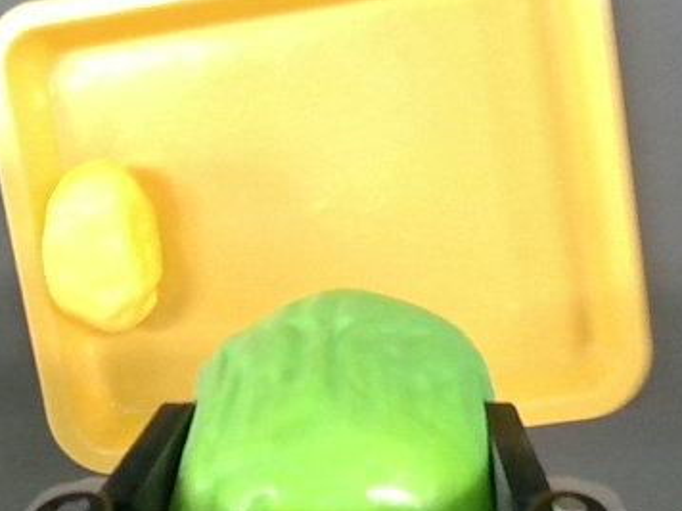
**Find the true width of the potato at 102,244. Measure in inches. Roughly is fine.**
approx. 2 in

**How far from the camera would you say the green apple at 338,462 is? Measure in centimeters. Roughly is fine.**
approx. 13 cm

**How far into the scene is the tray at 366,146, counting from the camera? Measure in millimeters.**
approx. 415 mm

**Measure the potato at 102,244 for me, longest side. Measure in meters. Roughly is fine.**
approx. 0.09 m

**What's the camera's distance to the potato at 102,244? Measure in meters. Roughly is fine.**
approx. 0.37 m

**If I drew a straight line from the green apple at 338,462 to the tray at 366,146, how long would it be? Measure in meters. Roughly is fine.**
approx. 0.29 m

